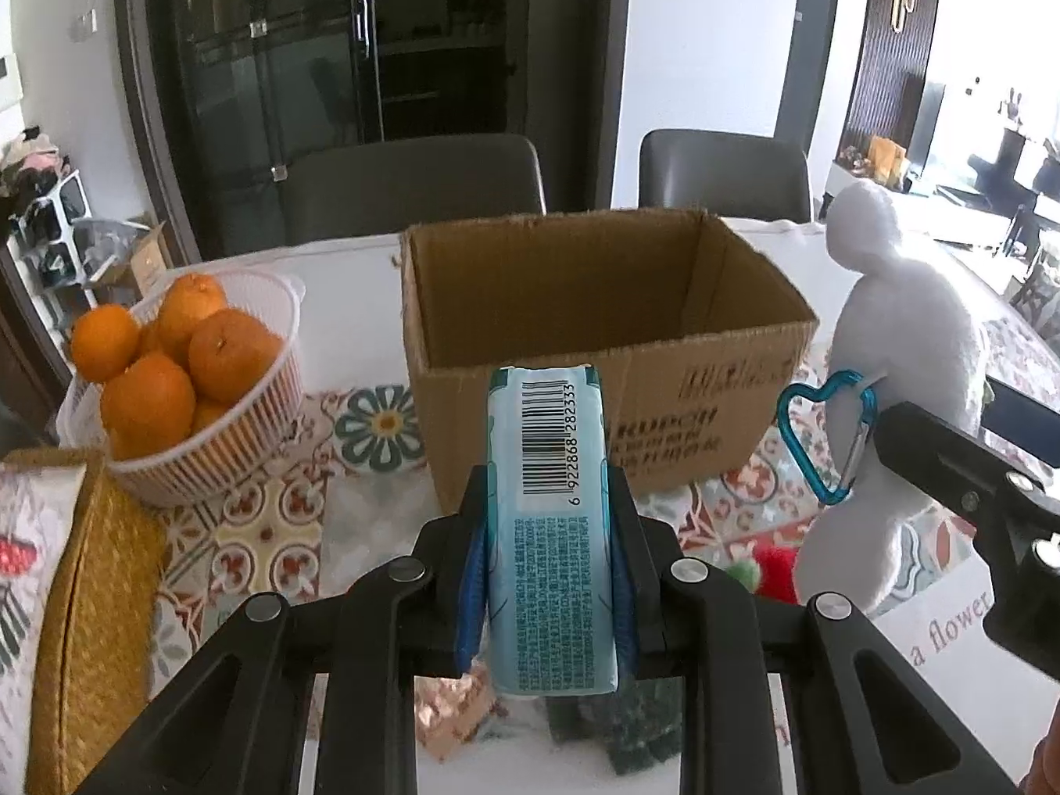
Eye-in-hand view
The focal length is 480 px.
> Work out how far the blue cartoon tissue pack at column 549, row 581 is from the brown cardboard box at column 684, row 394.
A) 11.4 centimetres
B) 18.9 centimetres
B
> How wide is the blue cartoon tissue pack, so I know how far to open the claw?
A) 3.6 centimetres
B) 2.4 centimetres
B
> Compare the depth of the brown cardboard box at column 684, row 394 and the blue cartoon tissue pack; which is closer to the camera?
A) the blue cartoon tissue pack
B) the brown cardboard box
A
